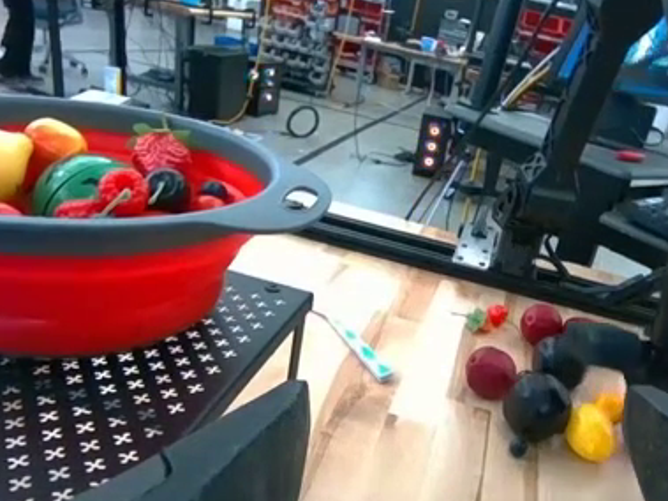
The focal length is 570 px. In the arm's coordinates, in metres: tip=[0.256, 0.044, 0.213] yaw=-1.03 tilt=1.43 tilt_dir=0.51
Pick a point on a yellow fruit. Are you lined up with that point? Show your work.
Yellow fruit: at (589, 431)
Spot straight below the gripper: below the image
Error right in the image ≈ 0.177 m
Error up in the image ≈ 0.283 m
Image right, in the arm's axes = (cos(yaw), sin(yaw)) = (cos(-1.03), sin(-1.03)) = (0.515, -0.857)
Image up, in the arm's axes = (-sin(yaw), cos(yaw)) = (0.857, 0.515)
Move = error right · image right + error up · image up = 0.177 · (0.515, -0.857) + 0.283 · (0.857, 0.515) = (0.334, -0.006) m
New position = tip + move = (0.256, 0.044) + (0.334, -0.006) = (0.590, 0.038) m
Distance to move = √(0.334² + (-0.006)²) = 0.334 m
Lined up (within 0.02 m)? 0.334 ≥ 0.02, so no
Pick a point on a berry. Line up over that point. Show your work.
Berry: at (536, 408)
Spot straight below the gripper: below the image
Error right in the image ≈ 0.130 m
Error up in the image ≈ 0.293 m
Image right, in the arm's axes = (cos(yaw), sin(yaw)) = (cos(-1.03), sin(-1.03)) = (0.515, -0.857)
Image up, in the arm's axes = (-sin(yaw), cos(yaw)) = (0.857, 0.515)
Move = error right · image right + error up · image up = 0.130 · (0.515, -0.857) + 0.293 · (0.857, 0.515) = (0.318, 0.039) m
New position = tip + move = (0.256, 0.044) + (0.318, 0.039) = (0.574, 0.083) m
Distance to move = √(0.318² + 0.039²) = 0.320 m
Lined up already (within 0.02 m)? 0.320 ≥ 0.02, so no
